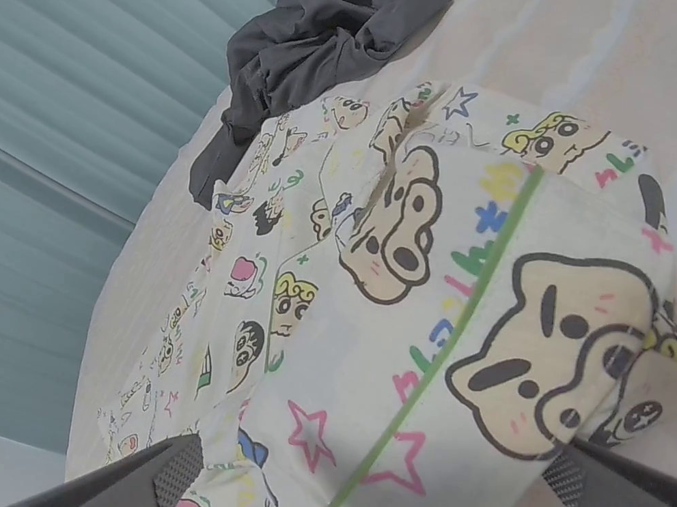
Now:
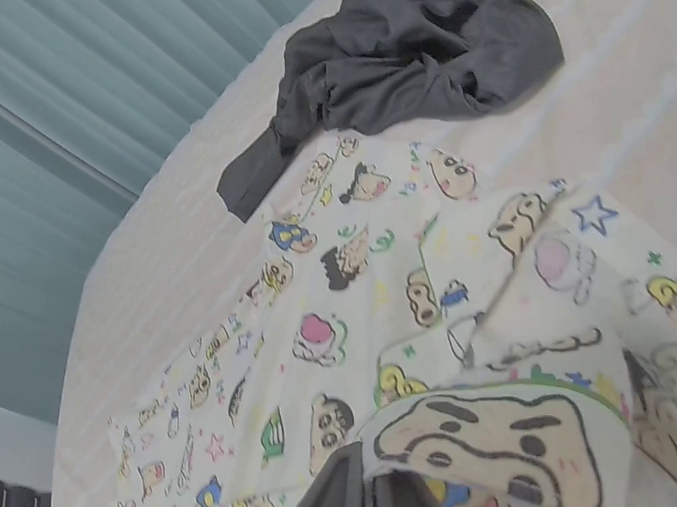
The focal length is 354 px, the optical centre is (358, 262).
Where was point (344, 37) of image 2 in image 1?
[271, 28]
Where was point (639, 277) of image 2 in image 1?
[496, 138]
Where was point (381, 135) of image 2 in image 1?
[307, 104]
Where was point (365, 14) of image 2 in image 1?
[291, 8]
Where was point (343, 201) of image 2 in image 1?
[276, 164]
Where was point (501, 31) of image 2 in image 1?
out of view
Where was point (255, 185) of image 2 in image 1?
[214, 174]
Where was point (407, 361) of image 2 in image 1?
[299, 268]
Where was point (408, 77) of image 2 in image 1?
[328, 51]
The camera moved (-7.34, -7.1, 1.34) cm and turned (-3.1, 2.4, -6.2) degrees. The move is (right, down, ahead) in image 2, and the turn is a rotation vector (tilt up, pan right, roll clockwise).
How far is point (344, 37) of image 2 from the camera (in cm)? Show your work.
Match in image 1: (271, 28)
Lens distortion: too large to triangulate
Depth ~ 33.7 cm
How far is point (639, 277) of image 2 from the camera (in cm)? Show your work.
Match in image 1: (496, 138)
Lens distortion: too large to triangulate
Depth ~ 15.0 cm
